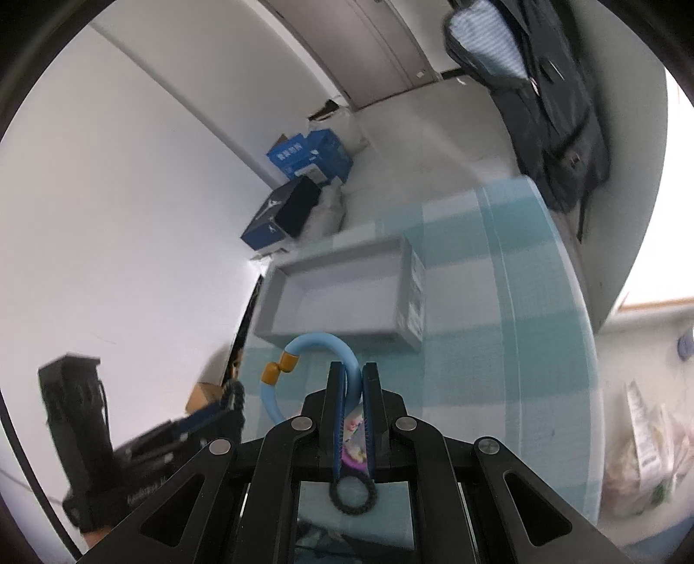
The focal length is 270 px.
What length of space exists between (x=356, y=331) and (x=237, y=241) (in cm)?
108.4

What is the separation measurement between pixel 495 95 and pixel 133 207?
1.14 m

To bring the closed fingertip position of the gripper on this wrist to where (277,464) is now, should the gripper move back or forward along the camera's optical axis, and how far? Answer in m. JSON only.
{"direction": "back", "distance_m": 0.074}

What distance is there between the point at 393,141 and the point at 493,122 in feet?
1.97

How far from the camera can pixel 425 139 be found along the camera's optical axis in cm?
119.5

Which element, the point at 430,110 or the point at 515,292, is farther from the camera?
the point at 430,110

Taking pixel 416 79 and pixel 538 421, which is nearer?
pixel 538 421

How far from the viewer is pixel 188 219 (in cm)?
91.7

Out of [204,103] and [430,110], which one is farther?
[430,110]

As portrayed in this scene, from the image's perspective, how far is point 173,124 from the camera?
793 mm

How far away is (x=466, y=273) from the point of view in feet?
0.84

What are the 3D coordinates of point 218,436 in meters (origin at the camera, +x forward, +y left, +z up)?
(0.153, 0.095, -0.095)

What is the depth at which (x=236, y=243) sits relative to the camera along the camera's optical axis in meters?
1.11

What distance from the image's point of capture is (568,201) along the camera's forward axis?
32.3 cm

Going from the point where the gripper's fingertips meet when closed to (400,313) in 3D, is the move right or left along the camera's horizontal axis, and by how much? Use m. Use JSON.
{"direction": "right", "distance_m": 0.036}

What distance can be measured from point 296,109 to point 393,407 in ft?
6.55

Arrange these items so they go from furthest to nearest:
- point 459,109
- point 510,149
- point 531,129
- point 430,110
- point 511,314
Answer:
point 430,110, point 459,109, point 510,149, point 531,129, point 511,314

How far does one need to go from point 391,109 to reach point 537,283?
2036 millimetres

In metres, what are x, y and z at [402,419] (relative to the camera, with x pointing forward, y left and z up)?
(0.077, -0.015, -0.037)

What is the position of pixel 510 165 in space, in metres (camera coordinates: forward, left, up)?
(0.814, -0.609, 0.525)

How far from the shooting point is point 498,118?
982mm

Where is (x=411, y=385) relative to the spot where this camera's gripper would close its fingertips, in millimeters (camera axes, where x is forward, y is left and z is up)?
(108, -52, -42)

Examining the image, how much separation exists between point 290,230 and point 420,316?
89.7 cm

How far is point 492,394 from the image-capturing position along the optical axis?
0.19 m

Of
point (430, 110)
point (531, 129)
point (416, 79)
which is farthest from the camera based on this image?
point (416, 79)

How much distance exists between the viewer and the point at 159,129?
2.430 feet

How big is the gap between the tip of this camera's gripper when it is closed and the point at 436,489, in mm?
85
